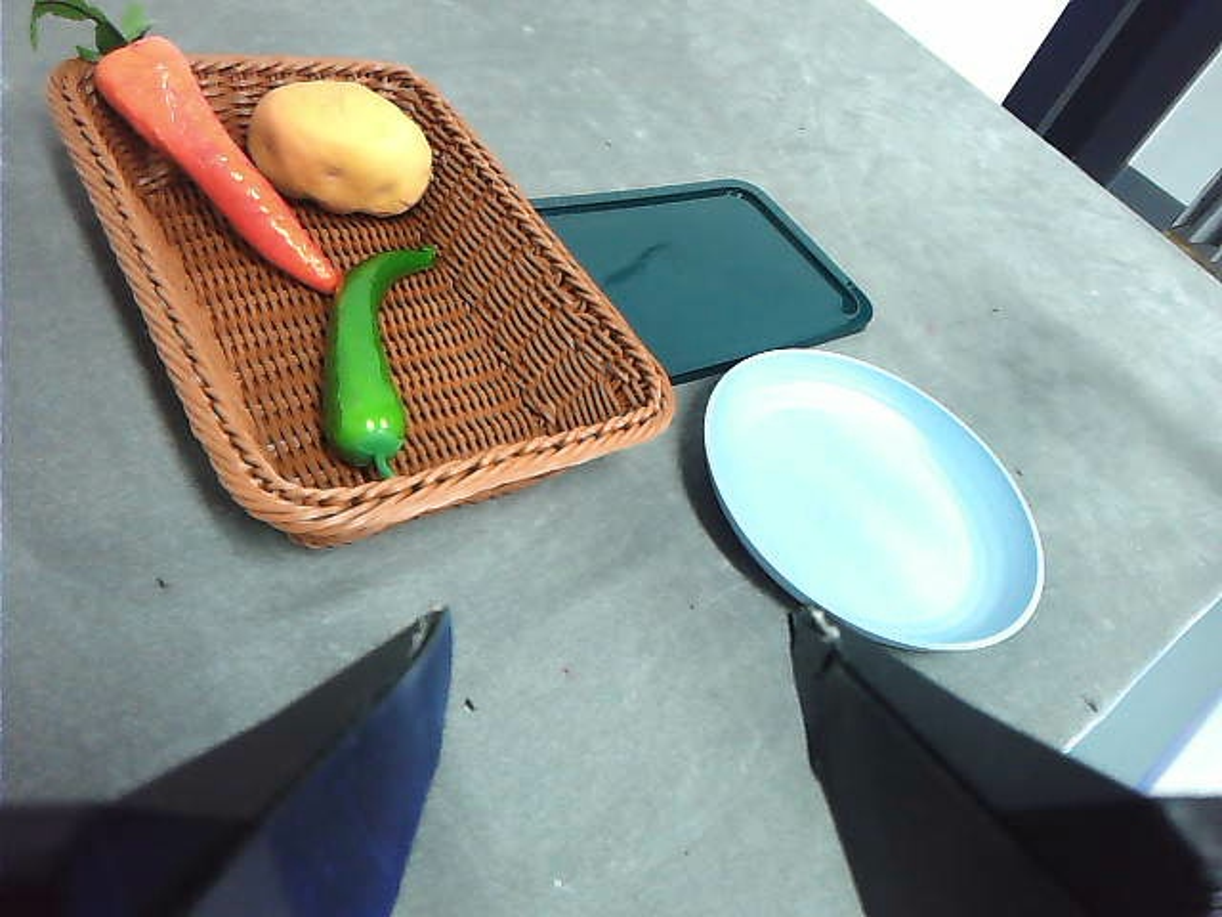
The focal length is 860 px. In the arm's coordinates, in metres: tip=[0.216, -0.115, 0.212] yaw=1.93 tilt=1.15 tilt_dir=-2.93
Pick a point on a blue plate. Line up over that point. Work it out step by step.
Blue plate: pixel (993, 554)
Going straight down, the gripper lands: below the picture
Gap right in the picture: about 0.280 m
Gap up in the picture: about 0.227 m
Picture right, in the arm's axes = (cos(yaw), sin(yaw)) = (cos(1.93), sin(1.93)) = (-0.352, 0.936)
Picture up, in the arm's axes = (-sin(yaw), cos(yaw)) = (-0.936, -0.352)
Move = gap right * picture right + gap up * picture up = 0.280 * (-0.352, 0.936) + 0.227 * (-0.936, -0.352) = (-0.311, 0.182) m
New position = tip + move = (0.216, -0.115) + (-0.311, 0.182) = (-0.095, 0.067) m
Distance to move = sqrt((-0.311)^2 + 0.182^2) = 0.360 m
Lined up to begin with (within 0.02 m)? 0.360 >= 0.02, so no
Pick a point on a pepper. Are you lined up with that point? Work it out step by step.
Pepper: pixel (359, 365)
Going straight down, the gripper lands: below the picture
Gap right in the picture: about -0.071 m
Gap up in the picture: about 0.212 m
Picture right, in the arm's axes = (cos(yaw), sin(yaw)) = (cos(1.93), sin(1.93)) = (-0.352, 0.936)
Picture up, in the arm's axes = (-sin(yaw), cos(yaw)) = (-0.936, -0.352)
Move = gap right * picture right + gap up * picture up = -0.071 * (-0.352, 0.936) + 0.212 * (-0.936, -0.352) = (-0.173, -0.141) m
New position = tip + move = (0.216, -0.115) + (-0.173, -0.141) = (0.043, -0.256) m
Distance to move = sqrt((-0.173)^2 + (-0.141)^2) = 0.223 m
Lined up (within 0.02 m)? 0.223 >= 0.02, so no
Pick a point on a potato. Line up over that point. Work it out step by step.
Potato: pixel (340, 146)
Going straight down, the gripper lands: below the picture
Gap right in the picture: about -0.107 m
Gap up in the picture: about 0.338 m
Picture right, in the arm's axes = (cos(yaw), sin(yaw)) = (cos(1.93), sin(1.93)) = (-0.352, 0.936)
Picture up, in the arm's axes = (-sin(yaw), cos(yaw)) = (-0.936, -0.352)
Move = gap right * picture right + gap up * picture up = -0.107 * (-0.352, 0.936) + 0.338 * (-0.936, -0.352) = (-0.279, -0.219) m
New position = tip + move = (0.216, -0.115) + (-0.279, -0.219) = (-0.063, -0.334) m
Distance to move = sqrt((-0.279)^2 + (-0.219)^2) = 0.355 m
Lined up to begin with (within 0.02 m)? 0.355 >= 0.02, so no
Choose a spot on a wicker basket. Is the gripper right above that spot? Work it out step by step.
Wicker basket: pixel (231, 409)
Going straight down, the gripper lands: below the picture
Gap right in the picture: about -0.104 m
Gap up in the picture: about 0.152 m
Picture right, in the arm's axes = (cos(yaw), sin(yaw)) = (cos(1.93), sin(1.93)) = (-0.352, 0.936)
Picture up, in the arm's axes = (-sin(yaw), cos(yaw)) = (-0.936, -0.352)
Move = gap right * picture right + gap up * picture up = -0.104 * (-0.352, 0.936) + 0.152 * (-0.936, -0.352) = (-0.106, -0.151) m
New position = tip + move = (0.216, -0.115) + (-0.106, -0.151) = (0.110, -0.266) m
Distance to move = sqrt((-0.106)^2 + (-0.151)^2) = 0.184 m
Lined up (within 0.02 m)? 0.184 >= 0.02, so no
